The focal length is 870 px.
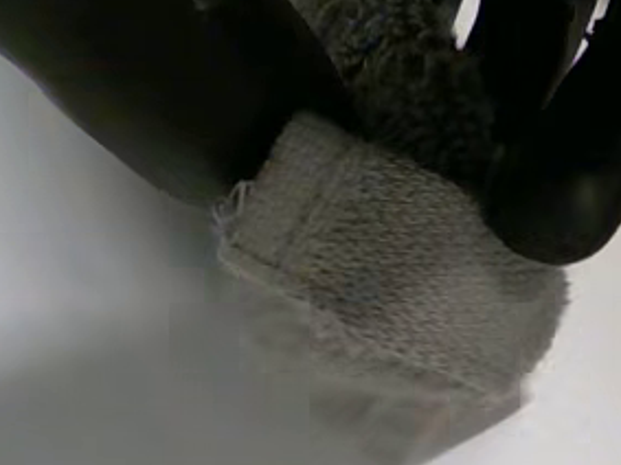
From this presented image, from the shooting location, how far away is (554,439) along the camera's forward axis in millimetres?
432

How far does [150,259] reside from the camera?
0.321m

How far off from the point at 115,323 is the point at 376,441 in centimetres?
11.5

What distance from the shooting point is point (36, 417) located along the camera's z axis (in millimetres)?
279

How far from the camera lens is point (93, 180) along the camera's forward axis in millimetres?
318

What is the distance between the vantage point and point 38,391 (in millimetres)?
282

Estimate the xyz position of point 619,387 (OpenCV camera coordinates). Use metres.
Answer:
(0.185, 0.092, 0.493)

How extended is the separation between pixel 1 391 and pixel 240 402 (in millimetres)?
84

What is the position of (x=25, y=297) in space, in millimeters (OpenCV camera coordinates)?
(-90, 21, 291)

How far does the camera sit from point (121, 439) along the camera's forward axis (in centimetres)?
29.2

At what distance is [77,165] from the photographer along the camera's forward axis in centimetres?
31.7

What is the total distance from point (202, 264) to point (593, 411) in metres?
0.256

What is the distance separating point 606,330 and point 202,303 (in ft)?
0.941

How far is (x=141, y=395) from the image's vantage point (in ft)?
0.991

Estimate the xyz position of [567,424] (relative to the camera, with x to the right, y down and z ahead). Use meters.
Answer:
(0.137, 0.102, 0.444)

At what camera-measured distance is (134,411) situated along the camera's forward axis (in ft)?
0.979
